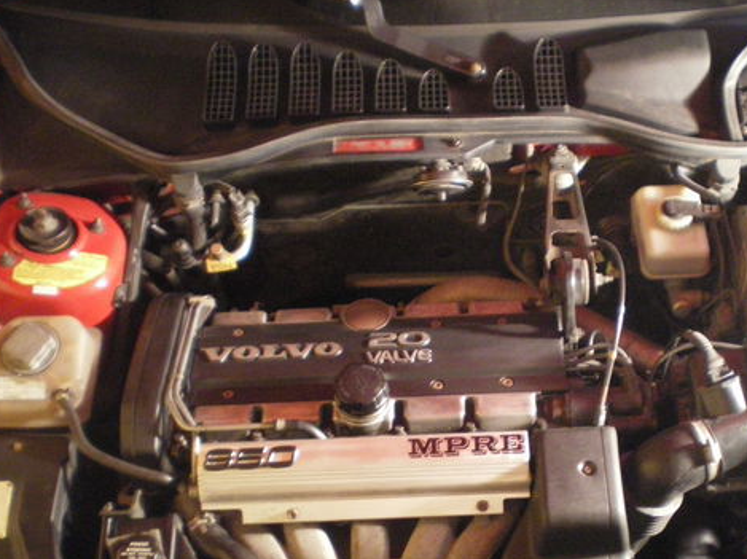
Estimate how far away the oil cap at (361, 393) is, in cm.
129.5
